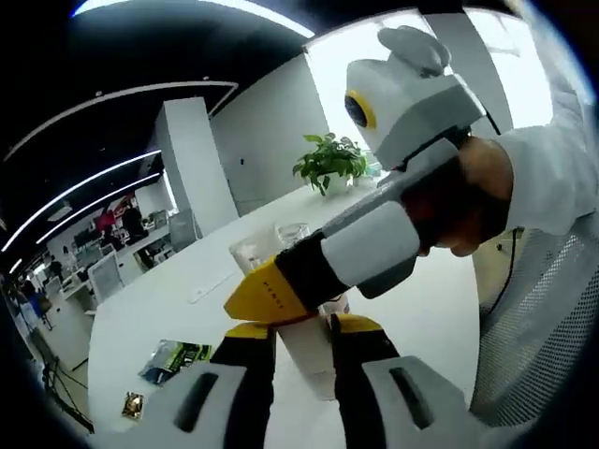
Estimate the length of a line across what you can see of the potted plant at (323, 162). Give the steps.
Actual size ≈ 33.2 cm
Endpoints: (303, 155), (361, 175)
Apparent size = √((361 - 303)² + (175 - 155)²) = 61 px
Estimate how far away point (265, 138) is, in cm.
295.3
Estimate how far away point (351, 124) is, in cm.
223.9
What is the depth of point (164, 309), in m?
0.412
